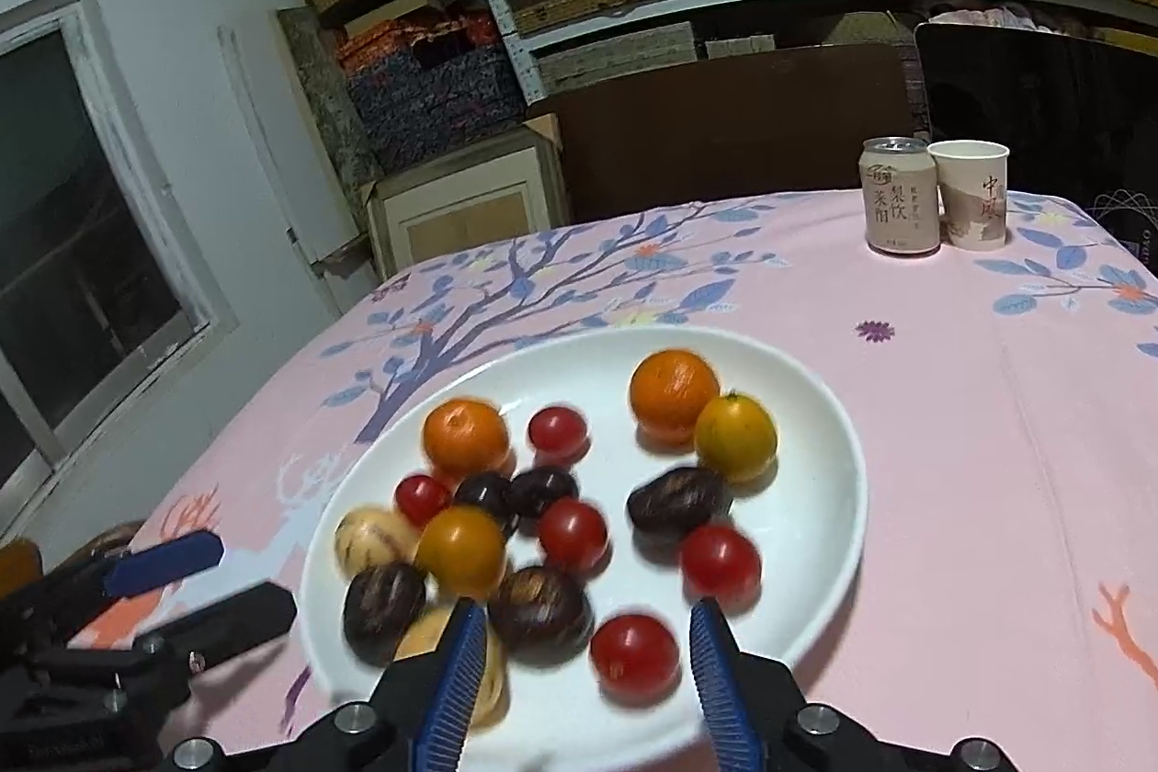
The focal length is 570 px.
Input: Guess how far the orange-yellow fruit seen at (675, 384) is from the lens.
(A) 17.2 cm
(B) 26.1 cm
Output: (B) 26.1 cm
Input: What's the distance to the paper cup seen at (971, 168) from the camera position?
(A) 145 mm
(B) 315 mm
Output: (B) 315 mm
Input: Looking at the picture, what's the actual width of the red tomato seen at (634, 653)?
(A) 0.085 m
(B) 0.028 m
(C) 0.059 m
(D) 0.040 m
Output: (B) 0.028 m
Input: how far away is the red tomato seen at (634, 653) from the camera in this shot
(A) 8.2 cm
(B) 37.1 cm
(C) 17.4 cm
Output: (C) 17.4 cm
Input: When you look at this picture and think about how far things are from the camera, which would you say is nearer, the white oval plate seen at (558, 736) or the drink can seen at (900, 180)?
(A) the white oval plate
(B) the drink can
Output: (A) the white oval plate
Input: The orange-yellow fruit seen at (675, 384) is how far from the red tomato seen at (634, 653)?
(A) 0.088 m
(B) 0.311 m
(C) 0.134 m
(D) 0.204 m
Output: (C) 0.134 m
